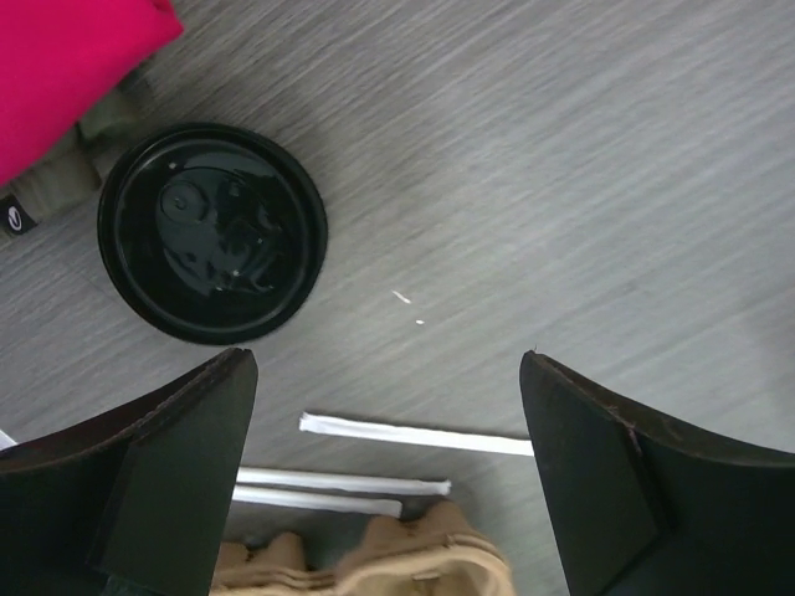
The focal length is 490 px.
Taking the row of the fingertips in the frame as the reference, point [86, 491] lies below it.
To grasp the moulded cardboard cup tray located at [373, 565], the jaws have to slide left.
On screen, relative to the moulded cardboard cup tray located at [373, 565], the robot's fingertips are higher.
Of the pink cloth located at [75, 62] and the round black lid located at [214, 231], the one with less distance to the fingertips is the round black lid.
